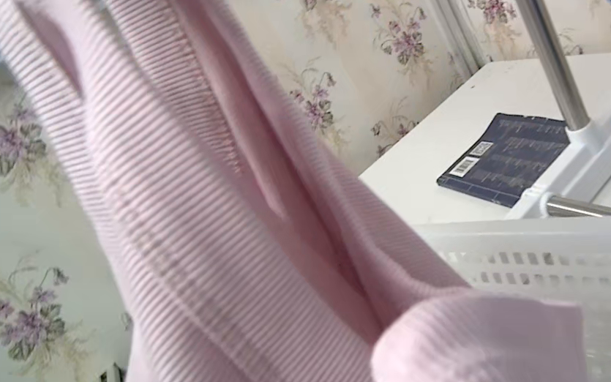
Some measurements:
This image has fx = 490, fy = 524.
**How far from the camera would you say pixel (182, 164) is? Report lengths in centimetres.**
Depth: 13.3 cm.

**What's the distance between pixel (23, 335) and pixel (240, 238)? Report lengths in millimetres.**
The distance is about 715 mm.

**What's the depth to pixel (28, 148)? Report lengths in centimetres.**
Looks like 72.4 cm.

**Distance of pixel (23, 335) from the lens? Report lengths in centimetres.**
Pixel (23, 335) sits about 75.6 cm away.

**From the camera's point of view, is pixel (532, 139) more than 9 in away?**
yes

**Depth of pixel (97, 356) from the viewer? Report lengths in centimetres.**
Maybe 78.7 cm.

